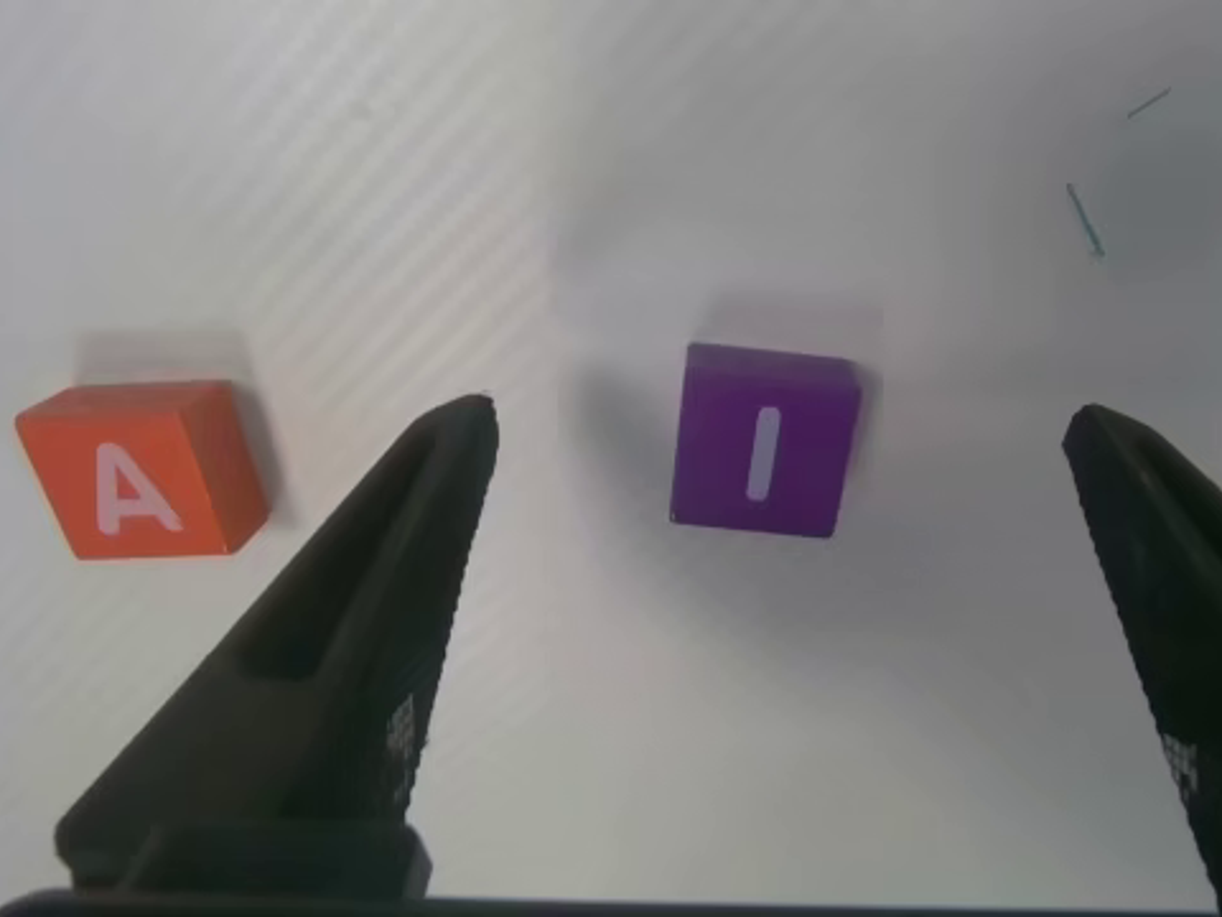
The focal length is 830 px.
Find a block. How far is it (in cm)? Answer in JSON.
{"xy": [136, 447], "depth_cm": 13.7}
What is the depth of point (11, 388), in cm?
14.7
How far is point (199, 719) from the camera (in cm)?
7.4
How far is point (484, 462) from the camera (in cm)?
12.6
